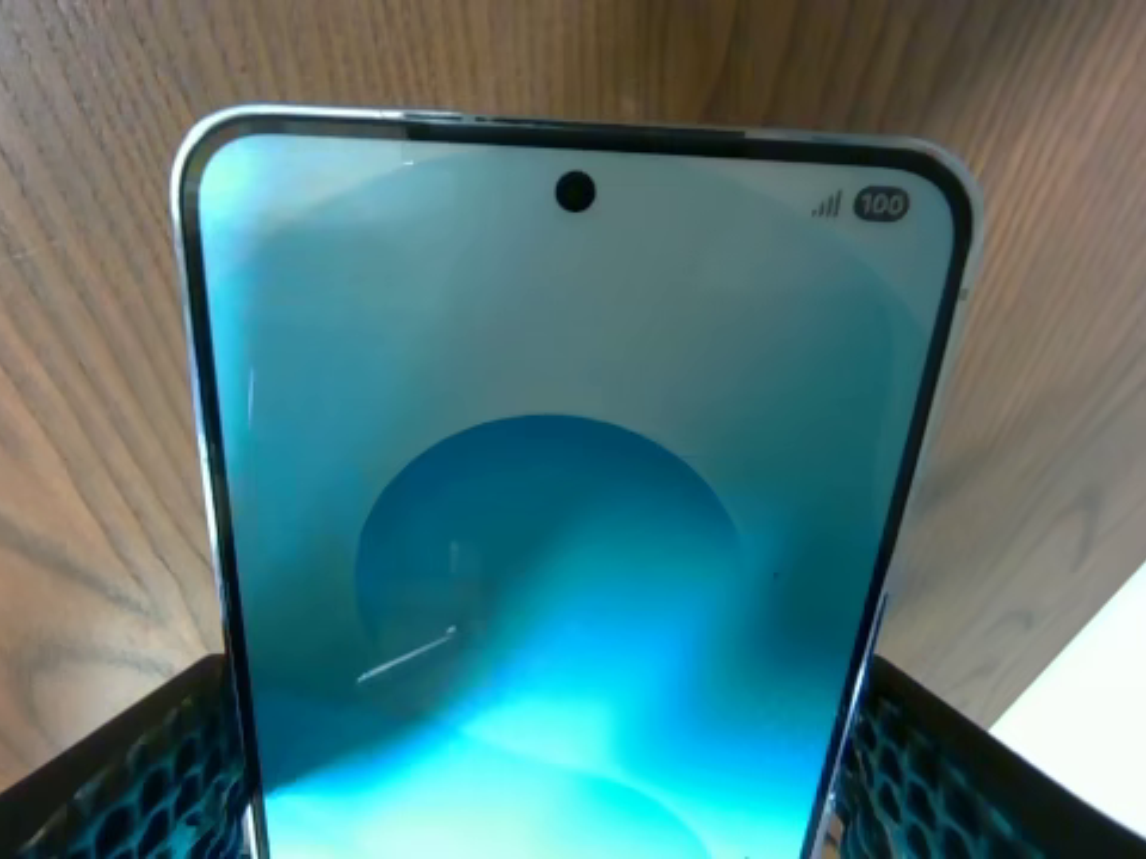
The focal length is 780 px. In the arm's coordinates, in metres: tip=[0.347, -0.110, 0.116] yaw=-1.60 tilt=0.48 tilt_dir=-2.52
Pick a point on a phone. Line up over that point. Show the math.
Phone: pixel (550, 480)
Where the gripper would land: (523, 705)
Error right in the image ≈ 0.006 m
Error up in the image ≈ 0.032 m
Image right, in the arm's axes = (cos(yaw), sin(yaw)) = (cos(-1.60), sin(-1.60)) = (-0.029, -1.000)
Image up, in the arm's axes = (-sin(yaw), cos(yaw)) = (1.000, -0.029)
Move = error right · image right + error up · image up = 0.006 · (-0.029, -1.000) + 0.032 · (1.000, -0.029) = (0.032, -0.007) m
New position = tip + move = (0.347, -0.110) + (0.032, -0.007) = (0.379, -0.117) m
Distance to move = √(0.032² + (-0.007)²) = 0.033 m
Already lined up (within 0.02 m)? 0.033 ≥ 0.02, so no
